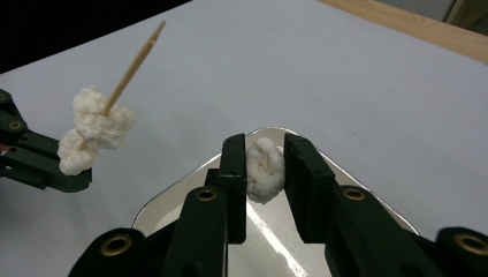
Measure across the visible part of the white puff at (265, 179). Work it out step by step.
Actual size: about 2.6 cm
Opposite edges: (264, 137), (266, 202)
Apparent size = sqrt((266 - 264)^2 + (202 - 137)^2) = 65 px
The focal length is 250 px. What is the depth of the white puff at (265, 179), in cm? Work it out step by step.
Distance from the camera = focal length * actual size / apparent size = 250 * 2.6 / 65 = 10.0 cm
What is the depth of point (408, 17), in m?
0.364
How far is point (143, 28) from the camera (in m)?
0.404
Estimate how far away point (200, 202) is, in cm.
6.6
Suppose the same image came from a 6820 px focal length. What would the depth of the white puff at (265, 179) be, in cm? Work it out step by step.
Distance from the camera = focal length * actual size / apparent size = 6820 * 2.6 / 65 = 272.8 cm
